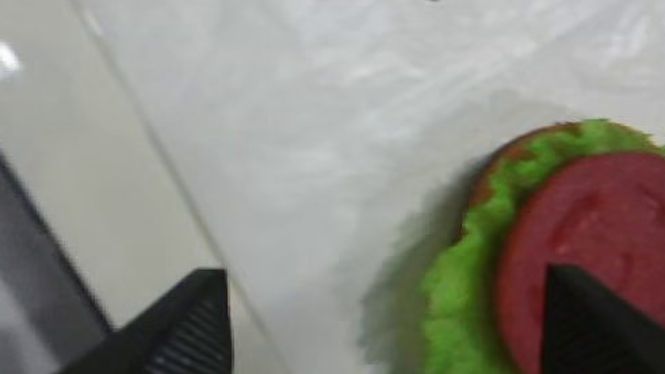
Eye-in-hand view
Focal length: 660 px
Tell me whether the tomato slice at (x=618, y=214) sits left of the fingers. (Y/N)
N
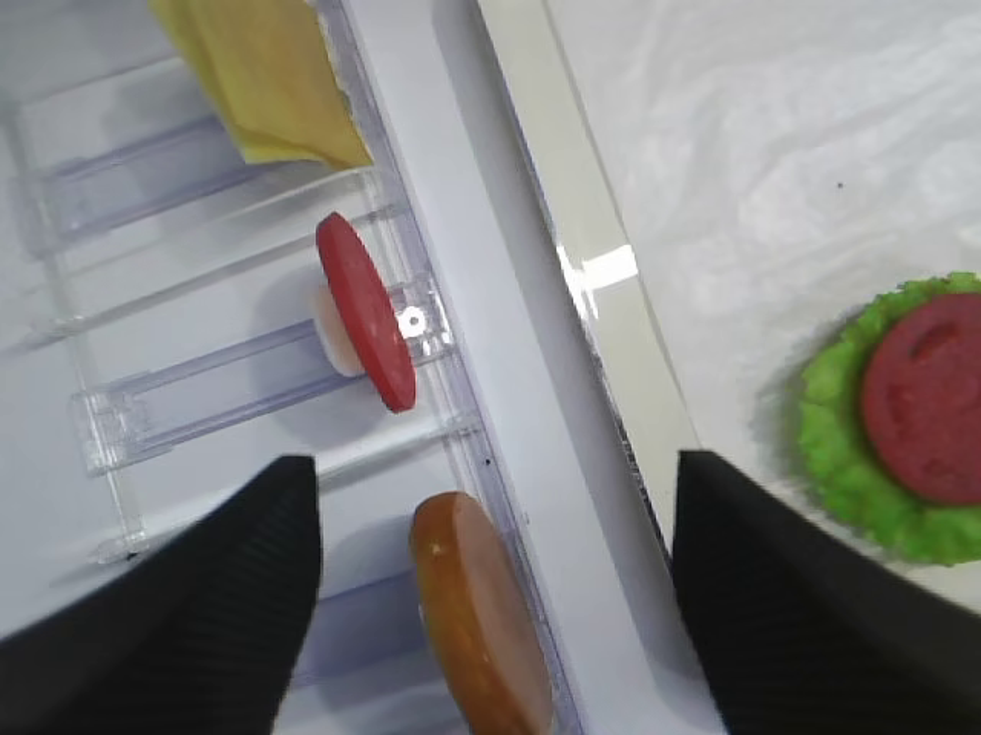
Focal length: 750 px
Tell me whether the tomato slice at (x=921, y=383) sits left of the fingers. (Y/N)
N
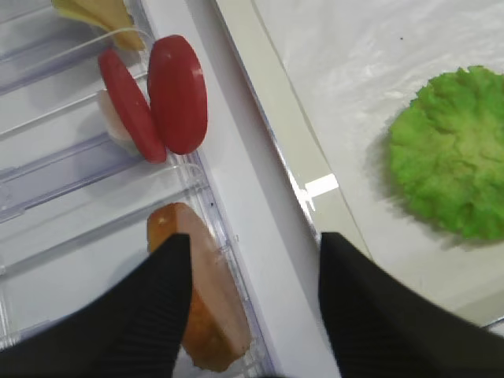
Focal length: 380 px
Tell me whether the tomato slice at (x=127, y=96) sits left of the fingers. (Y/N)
Y
